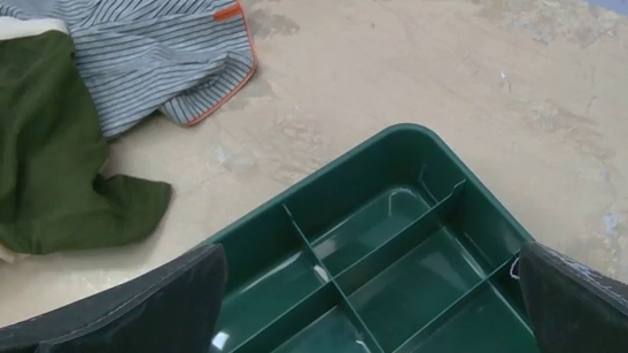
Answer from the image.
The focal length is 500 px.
The correct sideways move for the gripper to avoid the olive-green garment near (26, 146) is to the right.
Comparing the green tray near (374, 312) with the grey striped garment near (161, 39), the object farther away from the gripper's fingertips is the grey striped garment.
Vertical direction in the photo, the olive-green garment near (26, 146) to the grey striped garment near (161, 39): up.
